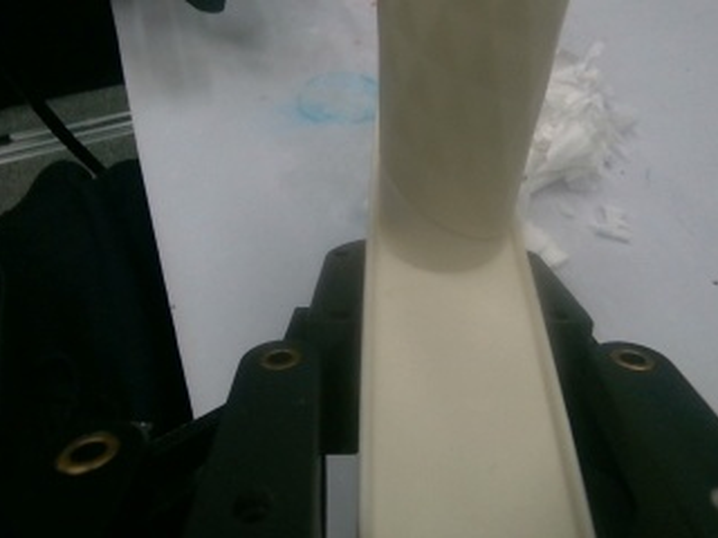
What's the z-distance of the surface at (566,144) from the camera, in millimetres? 228 millimetres
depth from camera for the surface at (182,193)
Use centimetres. 22.4 centimetres
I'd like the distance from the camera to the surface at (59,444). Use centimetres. 6.3 centimetres
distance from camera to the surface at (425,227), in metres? 0.090 metres
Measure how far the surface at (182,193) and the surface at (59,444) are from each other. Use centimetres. 17.6 centimetres
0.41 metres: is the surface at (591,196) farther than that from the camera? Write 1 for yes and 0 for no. 0
